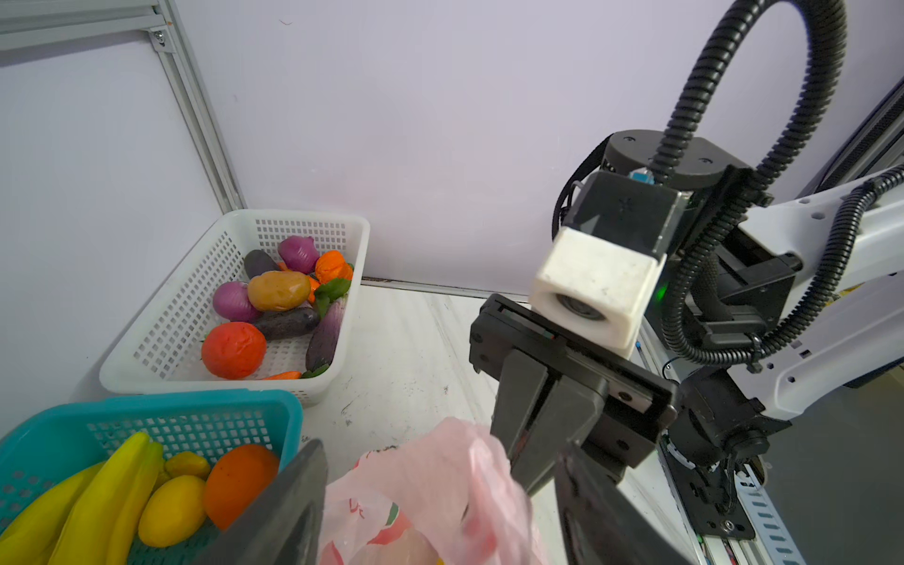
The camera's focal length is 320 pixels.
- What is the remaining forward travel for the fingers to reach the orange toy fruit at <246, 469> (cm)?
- 15.0 centimeters
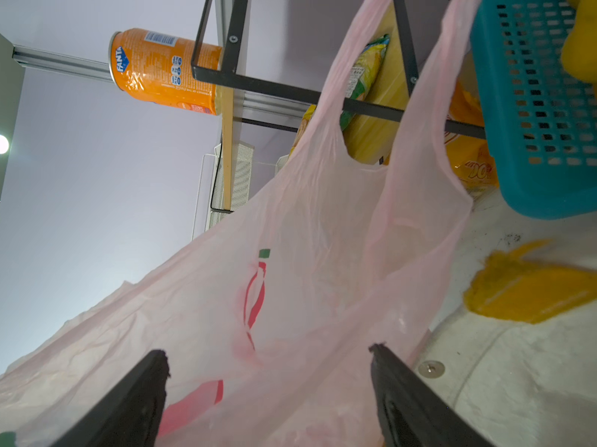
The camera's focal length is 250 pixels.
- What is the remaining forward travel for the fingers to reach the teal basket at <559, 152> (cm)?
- 13.9 centimeters
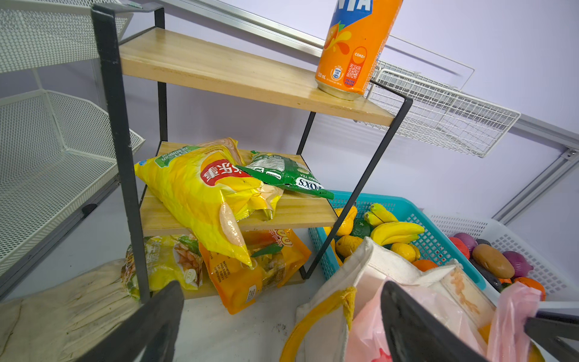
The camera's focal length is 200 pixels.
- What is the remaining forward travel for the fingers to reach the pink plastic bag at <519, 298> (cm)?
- 6.9 centimeters
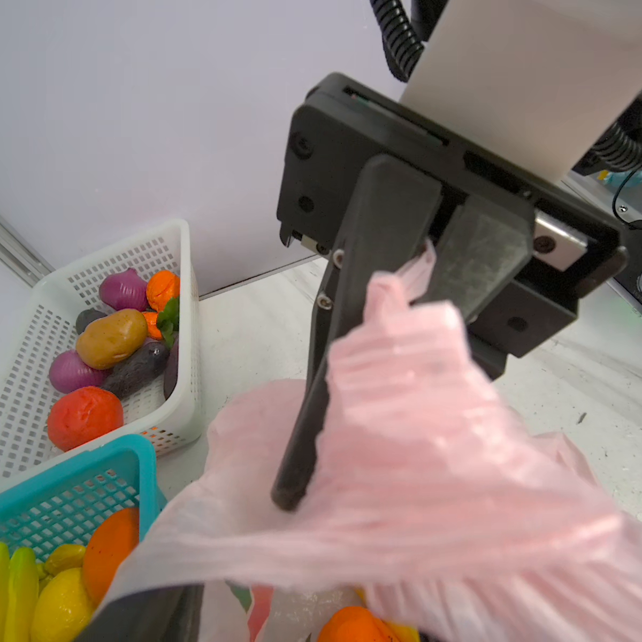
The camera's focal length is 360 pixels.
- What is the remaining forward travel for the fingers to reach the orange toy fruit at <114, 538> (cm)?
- 13.1 centimeters
